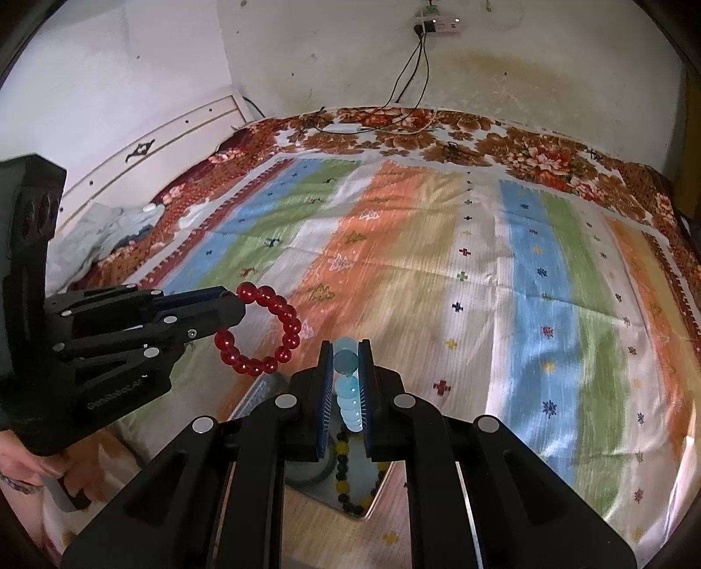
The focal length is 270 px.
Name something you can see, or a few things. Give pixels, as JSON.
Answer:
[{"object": "red bracelet", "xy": [262, 335]}]

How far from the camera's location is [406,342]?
319mm

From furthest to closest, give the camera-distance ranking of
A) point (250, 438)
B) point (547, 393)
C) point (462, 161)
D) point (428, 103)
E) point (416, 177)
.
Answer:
1. point (428, 103)
2. point (462, 161)
3. point (416, 177)
4. point (547, 393)
5. point (250, 438)

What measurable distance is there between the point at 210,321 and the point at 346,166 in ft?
2.173

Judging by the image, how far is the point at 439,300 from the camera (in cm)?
35.2

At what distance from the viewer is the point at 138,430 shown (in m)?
0.236

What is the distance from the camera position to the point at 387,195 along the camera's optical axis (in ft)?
1.840

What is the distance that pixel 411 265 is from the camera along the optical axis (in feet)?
1.328

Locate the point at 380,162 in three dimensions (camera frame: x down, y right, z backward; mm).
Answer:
(-344, 85, -685)

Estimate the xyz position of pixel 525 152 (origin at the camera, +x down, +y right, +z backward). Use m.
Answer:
(-0.436, 0.572, -0.655)

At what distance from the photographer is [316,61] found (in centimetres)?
82.8

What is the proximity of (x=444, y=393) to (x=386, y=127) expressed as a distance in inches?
35.49

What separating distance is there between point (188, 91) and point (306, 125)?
597 mm

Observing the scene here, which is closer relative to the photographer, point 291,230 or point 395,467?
point 395,467

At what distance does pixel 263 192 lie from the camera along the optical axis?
645 mm

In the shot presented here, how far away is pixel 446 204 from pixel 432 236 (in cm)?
12.8

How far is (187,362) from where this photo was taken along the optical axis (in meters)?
0.311

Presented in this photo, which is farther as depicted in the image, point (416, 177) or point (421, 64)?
point (421, 64)
